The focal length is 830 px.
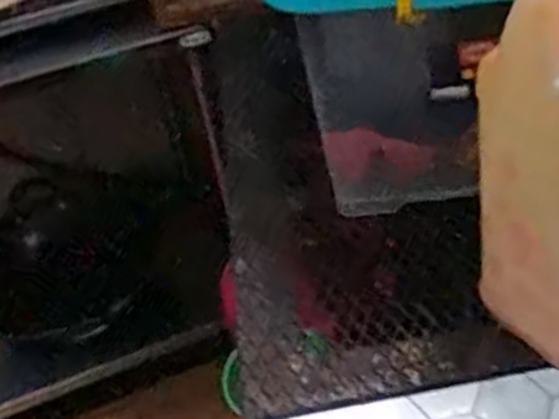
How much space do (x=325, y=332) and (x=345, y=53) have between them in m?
0.25

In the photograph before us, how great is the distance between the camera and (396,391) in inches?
26.99

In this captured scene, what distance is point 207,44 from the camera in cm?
122.9

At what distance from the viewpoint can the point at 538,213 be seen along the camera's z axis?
0.62m

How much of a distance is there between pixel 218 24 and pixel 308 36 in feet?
1.74

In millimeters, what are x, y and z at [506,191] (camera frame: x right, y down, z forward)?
(177, -14, 633)

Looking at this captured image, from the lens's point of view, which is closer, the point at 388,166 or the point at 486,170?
the point at 486,170

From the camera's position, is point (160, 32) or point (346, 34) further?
point (160, 32)

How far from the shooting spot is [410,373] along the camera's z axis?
693 millimetres

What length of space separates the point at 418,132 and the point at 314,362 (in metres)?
0.24

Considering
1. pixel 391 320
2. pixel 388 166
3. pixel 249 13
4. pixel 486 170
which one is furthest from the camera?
pixel 249 13

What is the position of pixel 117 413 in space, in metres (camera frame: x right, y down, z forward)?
(-0.315, 0.401, 1.656)

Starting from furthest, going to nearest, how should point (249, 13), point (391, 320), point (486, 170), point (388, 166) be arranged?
point (249, 13), point (388, 166), point (391, 320), point (486, 170)

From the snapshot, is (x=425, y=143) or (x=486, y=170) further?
(x=425, y=143)

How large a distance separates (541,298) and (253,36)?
697 millimetres

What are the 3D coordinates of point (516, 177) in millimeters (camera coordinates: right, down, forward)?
(183, -25, 625)

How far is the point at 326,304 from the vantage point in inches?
30.79

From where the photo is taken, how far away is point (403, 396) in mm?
678

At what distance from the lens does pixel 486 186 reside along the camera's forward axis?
0.64m

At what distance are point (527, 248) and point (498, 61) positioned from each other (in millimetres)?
147

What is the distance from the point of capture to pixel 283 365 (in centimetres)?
72.0

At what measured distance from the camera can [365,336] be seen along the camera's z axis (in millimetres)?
736

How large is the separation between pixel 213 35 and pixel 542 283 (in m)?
0.76
